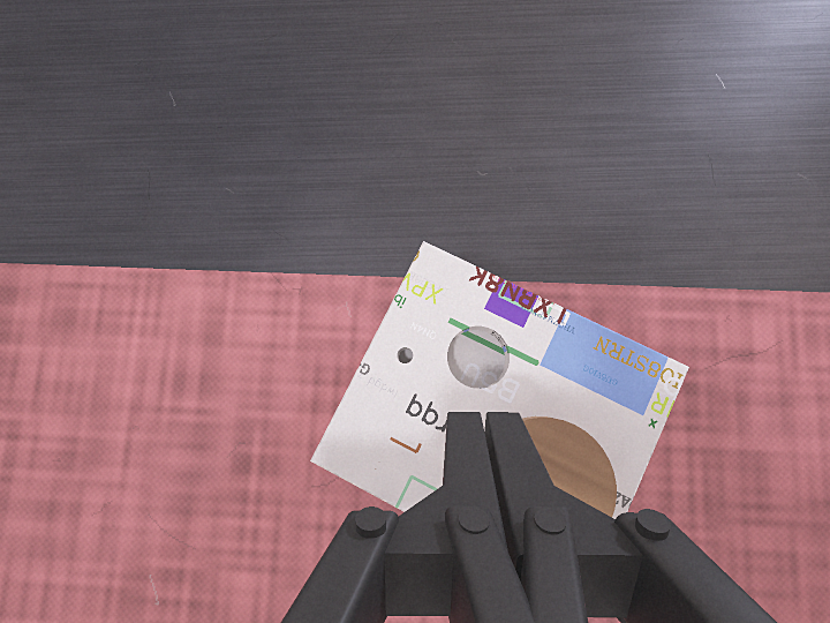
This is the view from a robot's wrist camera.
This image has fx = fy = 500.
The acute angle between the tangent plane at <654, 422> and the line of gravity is 90 degrees.
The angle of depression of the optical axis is 81 degrees.
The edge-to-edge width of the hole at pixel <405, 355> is 5 millimeters.
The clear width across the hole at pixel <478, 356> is 18 millimeters.
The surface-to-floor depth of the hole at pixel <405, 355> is 7 millimeters.
